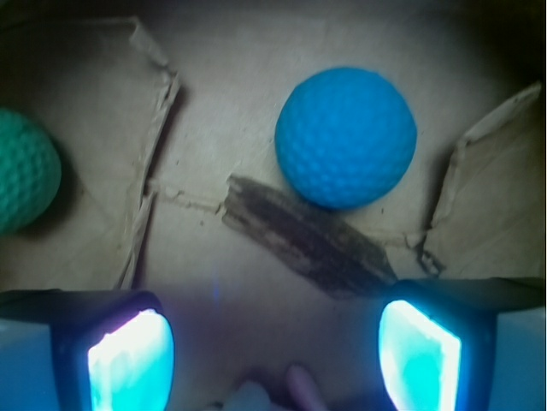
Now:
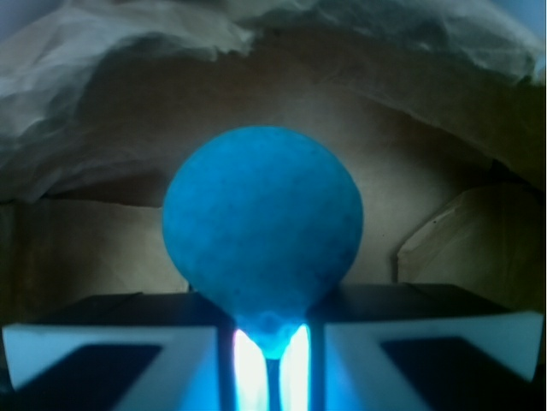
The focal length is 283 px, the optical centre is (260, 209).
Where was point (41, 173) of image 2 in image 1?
out of view
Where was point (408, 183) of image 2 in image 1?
[463, 73]
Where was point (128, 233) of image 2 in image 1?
[78, 77]
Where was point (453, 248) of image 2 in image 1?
[506, 160]
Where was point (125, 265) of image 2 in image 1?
[65, 122]
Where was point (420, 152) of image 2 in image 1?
[478, 40]
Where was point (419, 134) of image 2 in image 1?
[481, 17]
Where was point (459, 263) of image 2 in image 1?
[510, 180]
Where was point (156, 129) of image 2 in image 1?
out of view
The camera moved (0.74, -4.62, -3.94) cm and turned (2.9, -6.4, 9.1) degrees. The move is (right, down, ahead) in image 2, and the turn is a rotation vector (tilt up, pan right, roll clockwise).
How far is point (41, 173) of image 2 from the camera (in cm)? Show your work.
Match in image 1: out of view, so can't triangulate
Estimated depth ≈ 12.9 cm
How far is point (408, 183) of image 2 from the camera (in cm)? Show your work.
Match in image 1: (463, 73)
Lens distortion: too large to triangulate
Estimated depth ≈ 13.3 cm
